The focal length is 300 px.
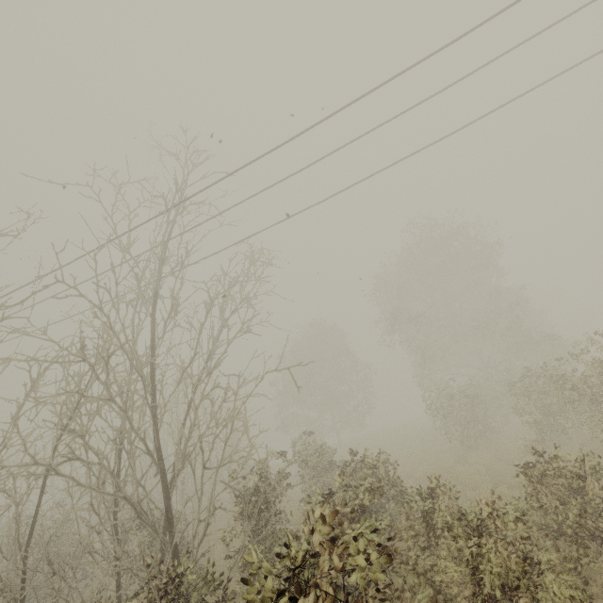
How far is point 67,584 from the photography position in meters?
5.94

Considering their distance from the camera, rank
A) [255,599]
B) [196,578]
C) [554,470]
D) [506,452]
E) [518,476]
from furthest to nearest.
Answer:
1. [506,452]
2. [518,476]
3. [554,470]
4. [196,578]
5. [255,599]

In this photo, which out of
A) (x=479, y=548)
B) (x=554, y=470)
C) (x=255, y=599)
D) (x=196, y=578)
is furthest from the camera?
(x=554, y=470)

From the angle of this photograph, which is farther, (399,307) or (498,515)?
(399,307)

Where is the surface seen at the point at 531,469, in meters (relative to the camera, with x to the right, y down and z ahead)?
(5.09, 3.72, 6.67)

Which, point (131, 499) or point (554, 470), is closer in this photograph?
point (554, 470)

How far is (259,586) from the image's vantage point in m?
3.07

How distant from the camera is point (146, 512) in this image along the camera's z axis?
6.88 m

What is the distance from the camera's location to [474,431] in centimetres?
1844

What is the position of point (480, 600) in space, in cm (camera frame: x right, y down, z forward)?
(250, 416, 420)

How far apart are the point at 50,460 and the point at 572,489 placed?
34.7 ft

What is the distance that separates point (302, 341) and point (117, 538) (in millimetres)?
28344

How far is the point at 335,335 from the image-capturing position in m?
34.7

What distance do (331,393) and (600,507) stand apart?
28.3 m

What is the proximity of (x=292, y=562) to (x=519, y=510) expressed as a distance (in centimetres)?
542

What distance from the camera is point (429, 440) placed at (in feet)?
72.7

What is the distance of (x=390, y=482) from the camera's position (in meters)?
9.45

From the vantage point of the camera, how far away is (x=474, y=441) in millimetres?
17031

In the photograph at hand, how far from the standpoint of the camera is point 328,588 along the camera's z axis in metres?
2.89

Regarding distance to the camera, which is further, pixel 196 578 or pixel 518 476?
pixel 518 476

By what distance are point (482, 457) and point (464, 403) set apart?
134 inches

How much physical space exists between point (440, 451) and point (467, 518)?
1637cm
